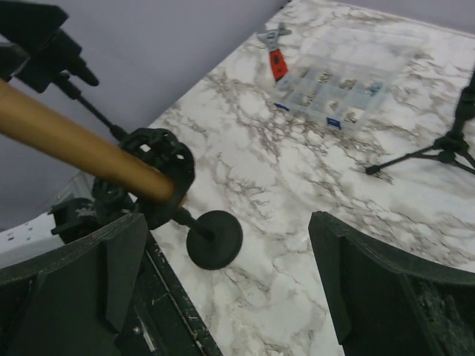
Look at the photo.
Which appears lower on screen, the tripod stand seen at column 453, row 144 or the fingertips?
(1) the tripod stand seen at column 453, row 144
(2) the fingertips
(2)
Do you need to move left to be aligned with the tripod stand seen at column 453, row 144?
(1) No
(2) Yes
(1)
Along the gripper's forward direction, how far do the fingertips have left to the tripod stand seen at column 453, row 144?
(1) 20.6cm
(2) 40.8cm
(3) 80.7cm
(1)
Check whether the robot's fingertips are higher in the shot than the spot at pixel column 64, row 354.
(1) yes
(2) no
(1)
